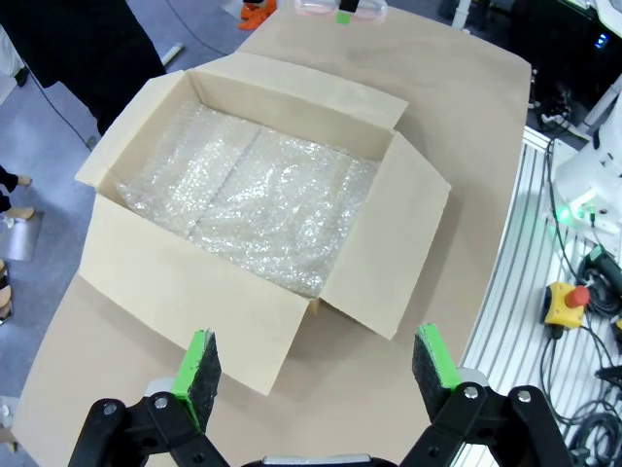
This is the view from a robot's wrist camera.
### What is the distance between the camera and the open box seen at [184, 293]? Give it in centimetres.
About 41.1 cm

### Depth reading at the point at [72, 243]? Give it in centimetres.
About 142.1 cm

### Please verify whether the lens is less than 130 cm from the yellow stop button seen at [567, 301]. Write 1 for yes and 0 for no.
1

### How far is it from the yellow stop button seen at [567, 301] over to the open box seen at [184, 293]? Give it in centimetres.
About 65.9 cm

### hey which is further back, the point at [354, 363] or the point at [465, 152]
The point at [465, 152]

### Please report the distance between the lens and the point at [143, 107]. Give it in centimetres.
About 51.2 cm

### Measure the straight-line distance from the point at [604, 198] to the point at [465, 152]. Give it in centimetres.
About 39.5 cm

